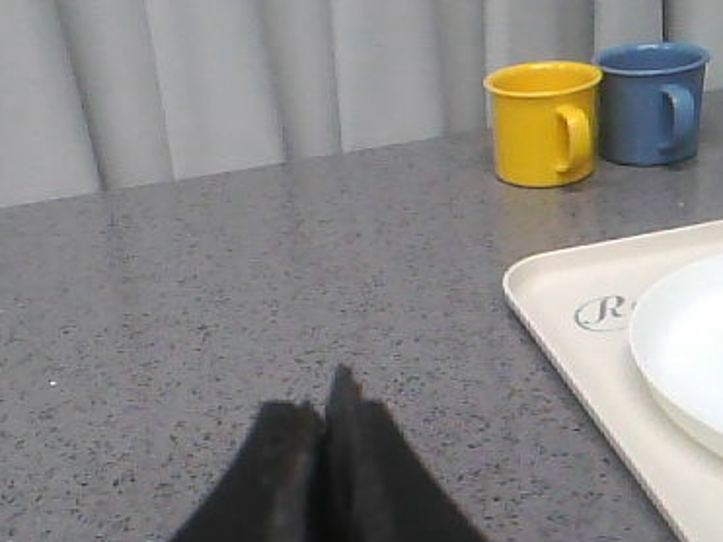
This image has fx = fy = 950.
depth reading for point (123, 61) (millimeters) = 718
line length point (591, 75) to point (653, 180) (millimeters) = 82
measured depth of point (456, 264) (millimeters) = 559
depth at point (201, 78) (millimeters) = 716
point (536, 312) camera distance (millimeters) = 492
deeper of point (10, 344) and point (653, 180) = point (653, 180)
